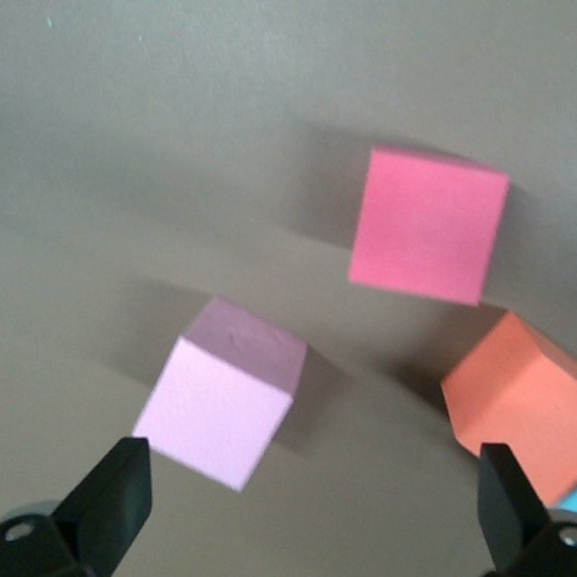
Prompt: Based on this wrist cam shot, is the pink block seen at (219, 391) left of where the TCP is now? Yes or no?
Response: Yes

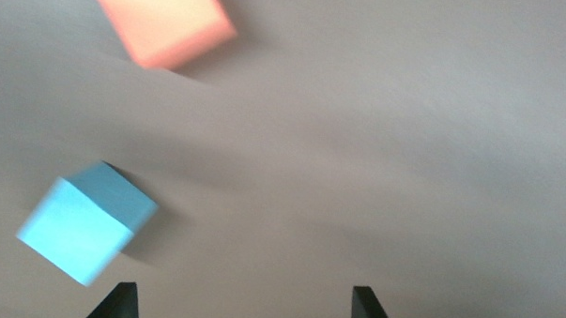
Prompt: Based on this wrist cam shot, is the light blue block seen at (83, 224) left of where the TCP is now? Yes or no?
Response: Yes

